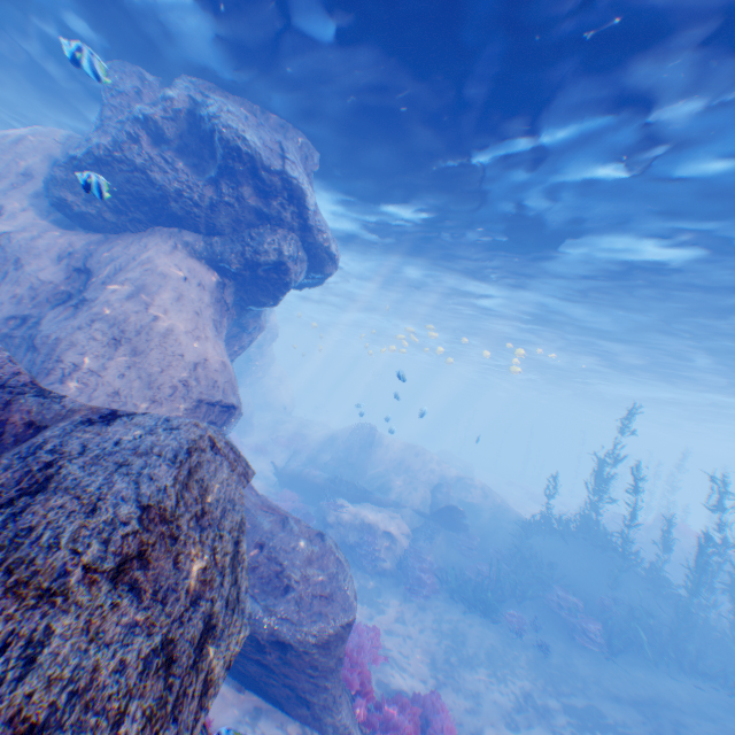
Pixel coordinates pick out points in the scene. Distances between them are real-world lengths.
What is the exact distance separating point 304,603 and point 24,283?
9.18 metres

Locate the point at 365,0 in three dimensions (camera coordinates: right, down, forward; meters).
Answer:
(-0.03, -6.44, 6.45)

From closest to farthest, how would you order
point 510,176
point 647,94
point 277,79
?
point 647,94, point 277,79, point 510,176

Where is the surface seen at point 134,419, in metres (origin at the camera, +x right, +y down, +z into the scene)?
(-2.23, 0.50, 3.52)

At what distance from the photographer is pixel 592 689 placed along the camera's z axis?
10.9m

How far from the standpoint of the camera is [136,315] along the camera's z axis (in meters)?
7.79

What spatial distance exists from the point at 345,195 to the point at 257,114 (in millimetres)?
4090

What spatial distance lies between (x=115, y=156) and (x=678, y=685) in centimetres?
2136

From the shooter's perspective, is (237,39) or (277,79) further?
(277,79)

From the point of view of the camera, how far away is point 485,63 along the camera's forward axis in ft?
22.9

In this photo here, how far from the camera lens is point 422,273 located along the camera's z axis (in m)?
19.1

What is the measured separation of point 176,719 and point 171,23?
1172 cm

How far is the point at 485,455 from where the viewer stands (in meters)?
72.8

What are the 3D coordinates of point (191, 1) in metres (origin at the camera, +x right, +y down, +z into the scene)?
(-3.56, -7.38, 7.42)

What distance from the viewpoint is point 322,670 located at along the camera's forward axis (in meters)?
6.76

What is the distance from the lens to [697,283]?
12547 millimetres

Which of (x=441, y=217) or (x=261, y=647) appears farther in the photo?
(x=441, y=217)

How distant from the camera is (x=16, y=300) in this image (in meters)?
8.11

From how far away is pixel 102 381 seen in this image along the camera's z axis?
702cm

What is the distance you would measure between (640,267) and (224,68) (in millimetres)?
13836

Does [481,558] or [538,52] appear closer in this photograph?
[538,52]

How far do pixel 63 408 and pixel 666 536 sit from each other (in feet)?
67.4

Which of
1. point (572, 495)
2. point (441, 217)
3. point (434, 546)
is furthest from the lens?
point (572, 495)
